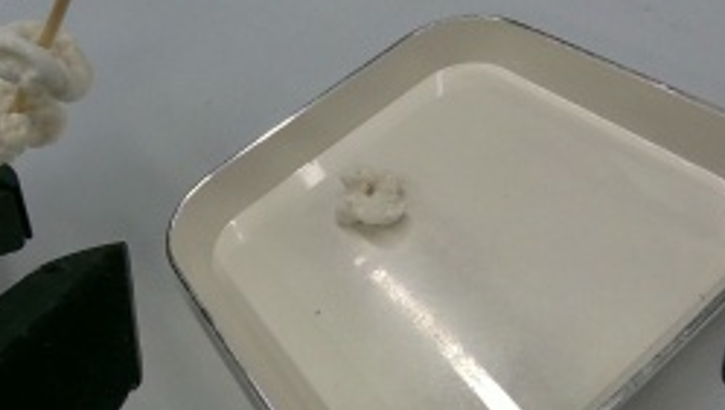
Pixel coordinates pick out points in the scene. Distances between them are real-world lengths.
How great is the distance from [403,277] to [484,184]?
43mm

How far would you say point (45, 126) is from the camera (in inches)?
6.38

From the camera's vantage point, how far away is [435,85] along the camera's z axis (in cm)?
25.1

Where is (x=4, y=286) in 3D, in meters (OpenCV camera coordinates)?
(-0.141, 0.032, 0.250)

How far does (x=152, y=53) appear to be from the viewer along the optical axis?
13.42 inches

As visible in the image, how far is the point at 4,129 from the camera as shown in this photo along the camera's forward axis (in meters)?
0.157

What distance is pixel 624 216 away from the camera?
0.185m

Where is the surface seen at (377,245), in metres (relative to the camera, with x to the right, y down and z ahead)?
(0.005, 0.013, 0.205)

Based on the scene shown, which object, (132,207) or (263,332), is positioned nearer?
(263,332)

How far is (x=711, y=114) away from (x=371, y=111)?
11.9 centimetres

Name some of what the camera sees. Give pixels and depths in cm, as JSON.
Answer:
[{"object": "shallow white tray", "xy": [604, 161], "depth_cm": 20.1}]

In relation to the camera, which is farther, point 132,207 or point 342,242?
point 132,207

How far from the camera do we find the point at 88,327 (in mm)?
78

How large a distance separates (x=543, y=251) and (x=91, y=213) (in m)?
0.184

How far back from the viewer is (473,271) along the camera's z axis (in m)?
0.188

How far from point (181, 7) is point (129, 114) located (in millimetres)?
93

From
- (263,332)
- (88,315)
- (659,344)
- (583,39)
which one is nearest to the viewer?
(88,315)

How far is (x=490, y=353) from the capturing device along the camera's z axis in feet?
0.553
